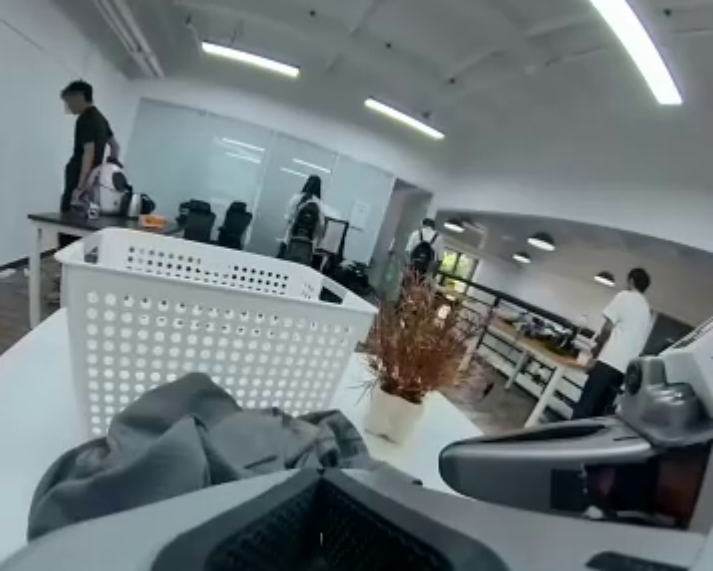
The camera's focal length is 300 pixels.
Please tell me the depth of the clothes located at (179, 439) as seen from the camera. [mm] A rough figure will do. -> Looks like 141 mm.
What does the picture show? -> A white perforated basket, crumpled grey fabric and a potted reddish-brown plant sit on a white table in a room with several people in the background.
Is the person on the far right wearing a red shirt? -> No, the shirt is white.
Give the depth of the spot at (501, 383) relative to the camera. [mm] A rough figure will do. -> Roughly 3539 mm from the viewpoint.
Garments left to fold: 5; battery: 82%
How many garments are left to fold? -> There are 5 garments left to fold.
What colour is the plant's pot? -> The pot is off-white.
